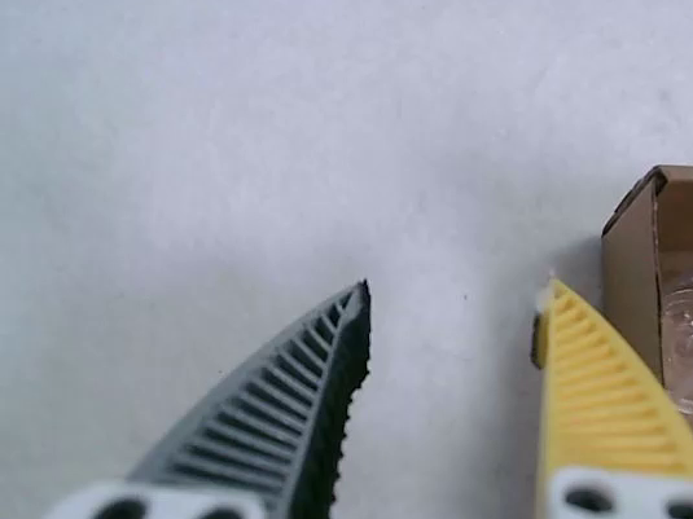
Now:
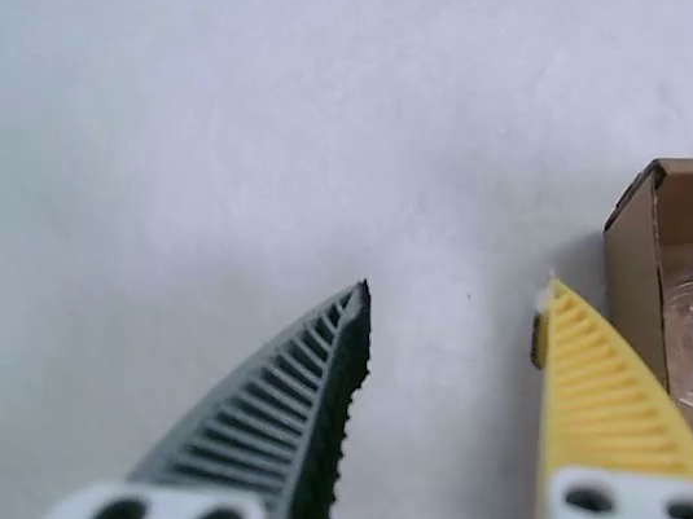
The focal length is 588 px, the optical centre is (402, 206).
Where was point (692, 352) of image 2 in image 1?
[685, 359]
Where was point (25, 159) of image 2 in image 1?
[23, 151]
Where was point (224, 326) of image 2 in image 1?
[222, 323]
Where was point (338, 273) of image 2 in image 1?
[336, 271]
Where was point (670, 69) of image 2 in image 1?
[671, 74]
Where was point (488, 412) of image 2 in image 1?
[484, 413]
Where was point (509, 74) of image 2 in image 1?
[511, 75]
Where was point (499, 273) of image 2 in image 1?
[497, 275]
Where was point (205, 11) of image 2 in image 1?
[207, 4]
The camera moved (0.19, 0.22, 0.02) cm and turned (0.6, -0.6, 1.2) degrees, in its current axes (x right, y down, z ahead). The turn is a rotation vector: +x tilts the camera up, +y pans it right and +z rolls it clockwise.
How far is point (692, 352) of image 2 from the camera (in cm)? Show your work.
Match in image 1: (685, 359)
Lens distortion: small
With the camera's turn undone = (685, 359) rotated by (-0.6, 0.6, -1.2) degrees = (697, 360)
Parallax in y = 360 - 352 = 8 px, too small to triangulate
Depth: about 18.0 cm
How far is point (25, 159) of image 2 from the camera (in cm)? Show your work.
Match in image 1: (23, 151)
Lens distortion: small
With the camera's turn undone = (23, 151) rotated by (-0.6, 0.6, -1.2) degrees = (31, 165)
Parallax in x = 31 - 25 = 6 px, too small to triangulate
Depth: about 21.4 cm
